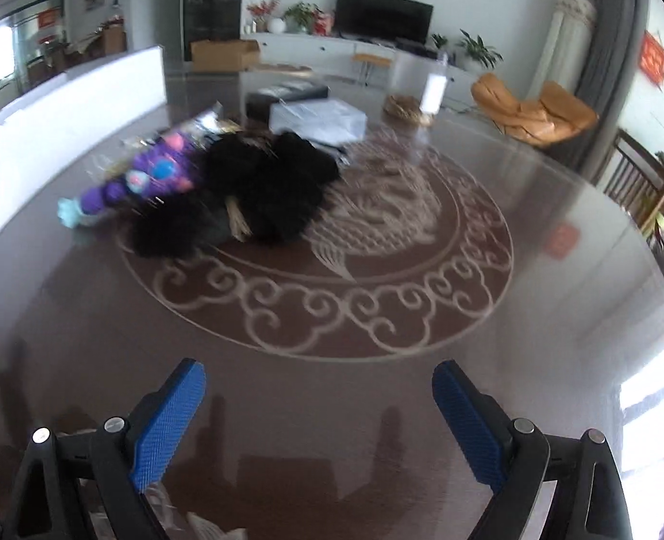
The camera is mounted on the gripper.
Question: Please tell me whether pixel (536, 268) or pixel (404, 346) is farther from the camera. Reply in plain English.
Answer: Pixel (536, 268) is the farther one.

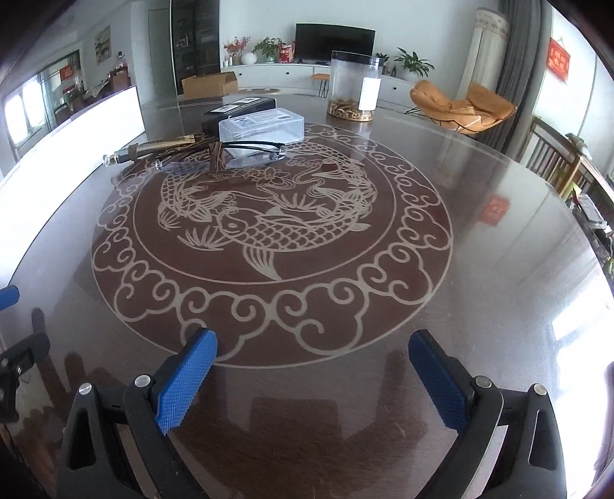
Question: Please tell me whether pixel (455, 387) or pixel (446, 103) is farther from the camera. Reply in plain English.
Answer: Pixel (446, 103) is the farther one.

